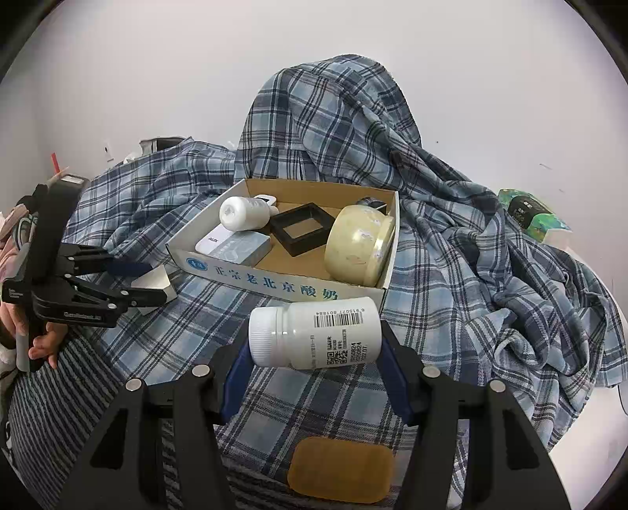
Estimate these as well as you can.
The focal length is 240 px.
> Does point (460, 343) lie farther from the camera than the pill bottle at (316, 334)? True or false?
true
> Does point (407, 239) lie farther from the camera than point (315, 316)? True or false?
true
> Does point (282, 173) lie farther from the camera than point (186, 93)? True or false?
false
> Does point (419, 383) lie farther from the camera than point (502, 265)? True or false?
false
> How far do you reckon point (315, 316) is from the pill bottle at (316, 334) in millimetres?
8
